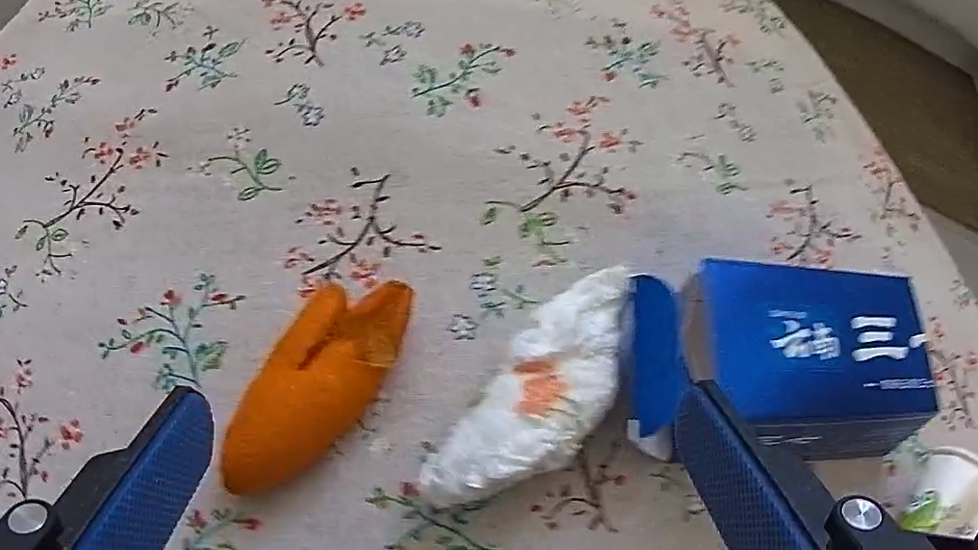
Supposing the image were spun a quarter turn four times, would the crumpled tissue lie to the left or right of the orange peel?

right

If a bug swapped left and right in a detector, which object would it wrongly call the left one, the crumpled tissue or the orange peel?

the crumpled tissue

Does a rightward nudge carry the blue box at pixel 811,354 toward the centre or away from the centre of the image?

away from the centre

